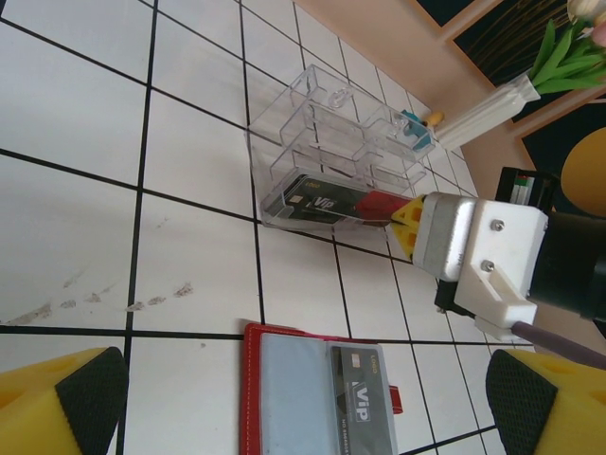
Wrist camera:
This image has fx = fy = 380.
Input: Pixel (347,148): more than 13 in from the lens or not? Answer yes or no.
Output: yes
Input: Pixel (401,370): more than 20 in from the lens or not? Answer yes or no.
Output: no
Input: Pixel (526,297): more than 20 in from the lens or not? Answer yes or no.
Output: no
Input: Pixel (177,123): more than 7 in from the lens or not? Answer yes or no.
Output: yes
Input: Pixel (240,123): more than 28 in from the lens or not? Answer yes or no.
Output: no
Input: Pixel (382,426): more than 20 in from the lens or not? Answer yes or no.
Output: no
